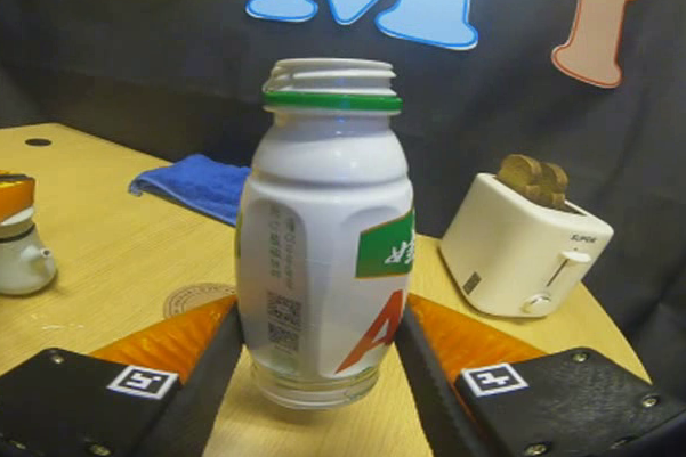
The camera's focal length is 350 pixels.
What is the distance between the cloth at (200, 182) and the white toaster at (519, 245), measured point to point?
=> 0.405 m
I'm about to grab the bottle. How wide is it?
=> 0.055 m
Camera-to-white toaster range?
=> 0.282 m
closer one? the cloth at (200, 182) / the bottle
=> the bottle
